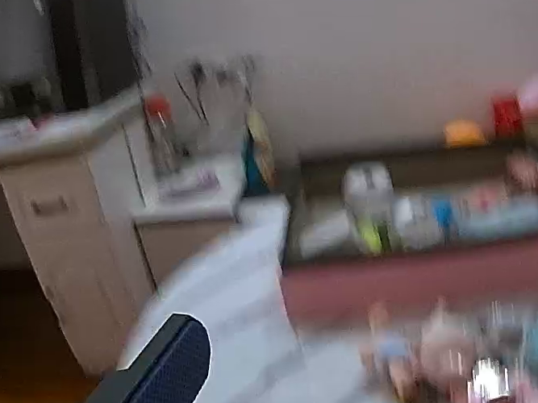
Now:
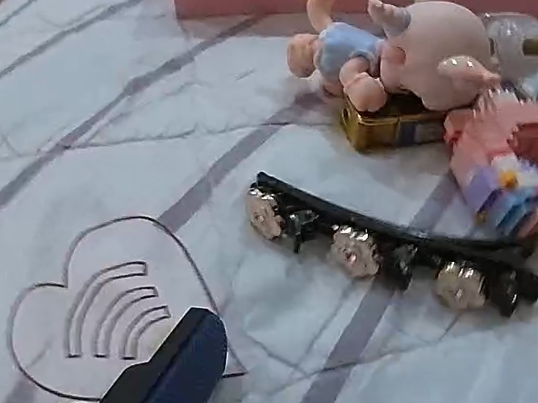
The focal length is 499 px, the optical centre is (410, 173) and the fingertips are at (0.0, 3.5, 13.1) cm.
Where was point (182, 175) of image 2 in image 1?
out of view
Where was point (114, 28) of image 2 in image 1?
[250, 336]
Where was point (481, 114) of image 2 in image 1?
[468, 394]
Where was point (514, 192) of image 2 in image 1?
out of view
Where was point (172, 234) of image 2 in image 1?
out of view
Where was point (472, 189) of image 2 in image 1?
out of view
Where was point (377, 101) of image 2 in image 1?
[410, 389]
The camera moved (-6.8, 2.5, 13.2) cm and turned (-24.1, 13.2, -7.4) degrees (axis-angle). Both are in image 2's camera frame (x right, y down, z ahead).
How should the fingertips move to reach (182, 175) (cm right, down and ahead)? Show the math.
Same point in image 1: out of view, so can't triangulate
Depth: about 15.6 cm
Right of the camera: about -7.7 cm
Down from the camera: about 0.1 cm
Offset = (right, down, depth) - fingertips = (-7.7, 0.1, 15.6) - (0.0, 3.5, 13.1) = (-7.7, -3.4, 2.5) cm
Between the fingers? no
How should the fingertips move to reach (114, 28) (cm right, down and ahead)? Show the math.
Same point in image 1: (250, 336)
Lens distortion: too large to triangulate
Depth: about 20.9 cm
Right of the camera: about -14.7 cm
Down from the camera: about -7.2 cm
Offset = (right, down, depth) - fingertips = (-14.7, -7.2, 20.9) - (0.0, 3.5, 13.1) = (-14.7, -10.7, 7.8) cm
Between the fingers? no
